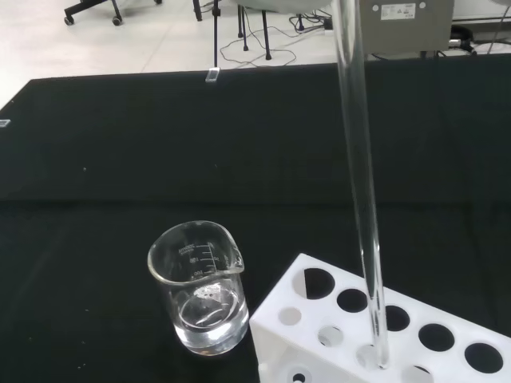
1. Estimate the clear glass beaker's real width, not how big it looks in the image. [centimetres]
6.7 centimeters
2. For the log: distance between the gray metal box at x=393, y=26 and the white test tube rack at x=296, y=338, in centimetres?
207.0 centimeters
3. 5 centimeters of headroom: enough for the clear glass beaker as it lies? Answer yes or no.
no
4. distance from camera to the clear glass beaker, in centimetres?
43.0 centimeters
